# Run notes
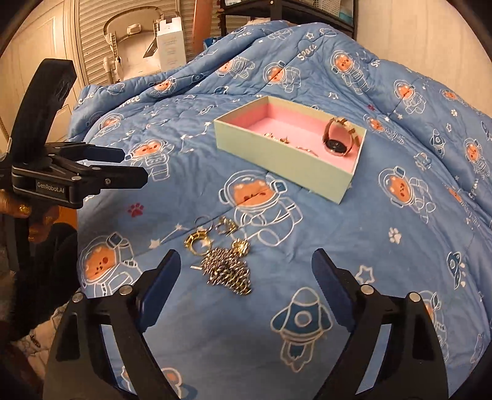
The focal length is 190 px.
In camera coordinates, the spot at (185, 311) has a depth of 126 millimetres.
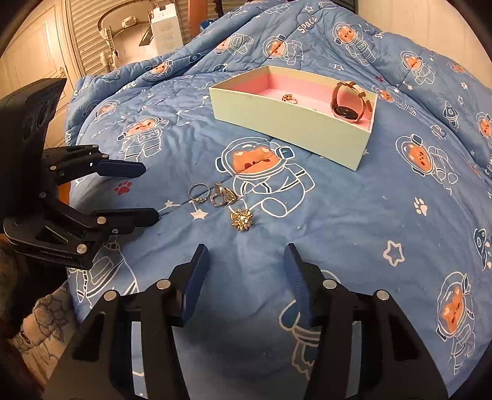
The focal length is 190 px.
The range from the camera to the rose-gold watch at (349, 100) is 235 millimetres.
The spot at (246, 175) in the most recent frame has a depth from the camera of 174 millimetres.
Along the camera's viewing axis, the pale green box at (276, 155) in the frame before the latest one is 224 millimetres out.
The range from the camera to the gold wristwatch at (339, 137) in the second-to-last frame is 290 millimetres.
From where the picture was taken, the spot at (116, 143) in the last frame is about 231 millimetres away.
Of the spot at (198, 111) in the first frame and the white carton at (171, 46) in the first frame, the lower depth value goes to the spot at (198, 111) in the first frame.
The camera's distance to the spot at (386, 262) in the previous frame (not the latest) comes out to 148 millimetres.
